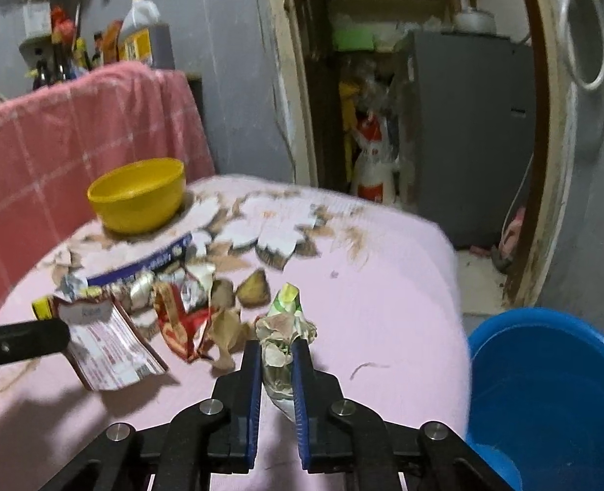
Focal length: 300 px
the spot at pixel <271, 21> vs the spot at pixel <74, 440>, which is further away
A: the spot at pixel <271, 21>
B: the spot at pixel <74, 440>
A: the spot at pixel <271, 21>
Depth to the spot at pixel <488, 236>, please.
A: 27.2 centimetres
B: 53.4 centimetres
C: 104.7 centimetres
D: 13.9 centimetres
C: 104.7 centimetres
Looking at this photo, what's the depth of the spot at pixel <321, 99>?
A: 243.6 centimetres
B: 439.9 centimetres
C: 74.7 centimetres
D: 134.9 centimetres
D: 134.9 centimetres
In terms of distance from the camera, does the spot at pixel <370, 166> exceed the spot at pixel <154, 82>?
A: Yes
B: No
A: Yes
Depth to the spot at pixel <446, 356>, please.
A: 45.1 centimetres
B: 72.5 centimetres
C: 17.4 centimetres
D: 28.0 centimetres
C: 17.4 centimetres
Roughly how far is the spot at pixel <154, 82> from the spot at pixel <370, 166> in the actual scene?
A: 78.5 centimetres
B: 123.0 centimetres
B: 123.0 centimetres
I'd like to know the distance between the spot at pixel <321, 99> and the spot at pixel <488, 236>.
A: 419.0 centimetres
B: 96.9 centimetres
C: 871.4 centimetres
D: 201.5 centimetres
B: 96.9 centimetres
